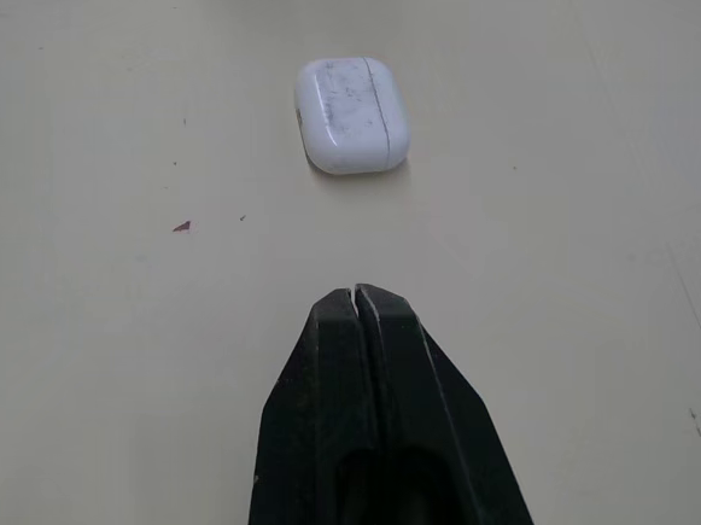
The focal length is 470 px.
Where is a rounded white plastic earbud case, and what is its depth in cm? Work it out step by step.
Position in the image: (351, 111)
Edges: (344, 58), (360, 172)
Span in pixels = sqrt((360 - 344)^2 + (172 - 58)^2) = 115 px
Real span ≈ 4.9 cm
Depth = focal length * real span / span in pixels = 470 * 4.9 / 115 = 20.0 cm
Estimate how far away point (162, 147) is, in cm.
18.3
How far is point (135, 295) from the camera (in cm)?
16.1
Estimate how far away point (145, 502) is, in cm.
13.9
